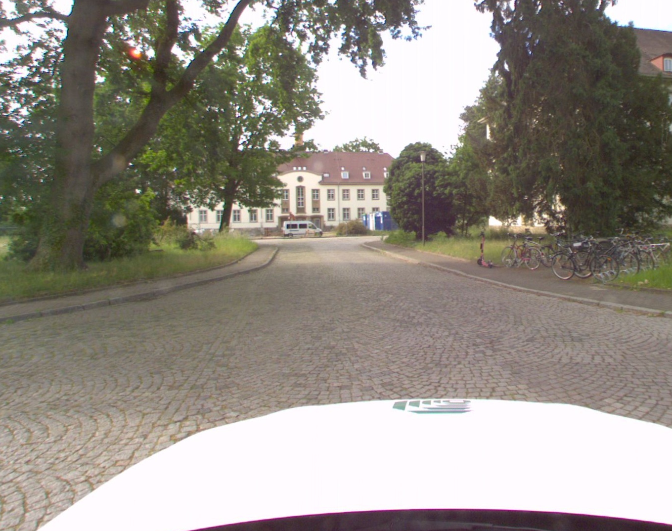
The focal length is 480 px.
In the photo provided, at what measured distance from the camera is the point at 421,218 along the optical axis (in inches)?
1153

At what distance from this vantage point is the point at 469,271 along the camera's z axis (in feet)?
48.4

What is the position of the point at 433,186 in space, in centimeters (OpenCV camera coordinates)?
(613, -483, 2884)

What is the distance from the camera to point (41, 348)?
7.35 m

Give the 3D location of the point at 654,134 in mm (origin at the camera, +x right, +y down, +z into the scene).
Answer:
(15067, -6038, 19888)

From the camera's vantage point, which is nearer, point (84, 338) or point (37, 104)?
point (84, 338)

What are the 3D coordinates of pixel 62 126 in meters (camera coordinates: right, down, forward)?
(-7.72, -4.06, 15.35)

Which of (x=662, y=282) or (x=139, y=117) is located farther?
(x=139, y=117)

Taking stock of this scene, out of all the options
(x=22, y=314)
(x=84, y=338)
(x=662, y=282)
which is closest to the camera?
(x=84, y=338)

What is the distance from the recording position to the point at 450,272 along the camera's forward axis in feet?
49.9

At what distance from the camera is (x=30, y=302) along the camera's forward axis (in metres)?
12.2

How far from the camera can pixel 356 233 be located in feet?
209

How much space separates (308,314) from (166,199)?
36.4 meters

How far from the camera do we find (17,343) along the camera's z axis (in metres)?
7.93

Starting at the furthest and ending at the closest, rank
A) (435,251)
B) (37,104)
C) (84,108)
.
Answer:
(435,251) > (37,104) > (84,108)

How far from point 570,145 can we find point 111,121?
742 inches

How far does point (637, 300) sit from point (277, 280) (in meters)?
9.60

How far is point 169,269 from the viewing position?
17478 mm

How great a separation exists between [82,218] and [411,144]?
2089 cm

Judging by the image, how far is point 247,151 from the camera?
119 ft

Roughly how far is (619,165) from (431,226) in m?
11.8

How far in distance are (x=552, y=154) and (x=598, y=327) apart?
56.3 feet

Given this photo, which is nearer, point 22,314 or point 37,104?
point 22,314
